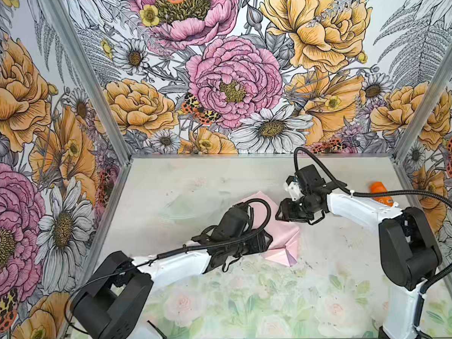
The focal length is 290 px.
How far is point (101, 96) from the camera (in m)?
1.049
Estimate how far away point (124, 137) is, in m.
1.217
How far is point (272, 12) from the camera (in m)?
0.863
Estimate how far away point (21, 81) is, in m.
0.717
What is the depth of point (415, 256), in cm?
52.6
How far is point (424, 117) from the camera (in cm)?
109.9
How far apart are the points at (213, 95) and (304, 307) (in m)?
0.784
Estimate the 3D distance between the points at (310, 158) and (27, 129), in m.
0.726
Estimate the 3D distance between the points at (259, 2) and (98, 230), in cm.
94.9
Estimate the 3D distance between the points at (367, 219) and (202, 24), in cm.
74.2
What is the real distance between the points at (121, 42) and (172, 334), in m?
0.900
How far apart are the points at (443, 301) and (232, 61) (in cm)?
99.9
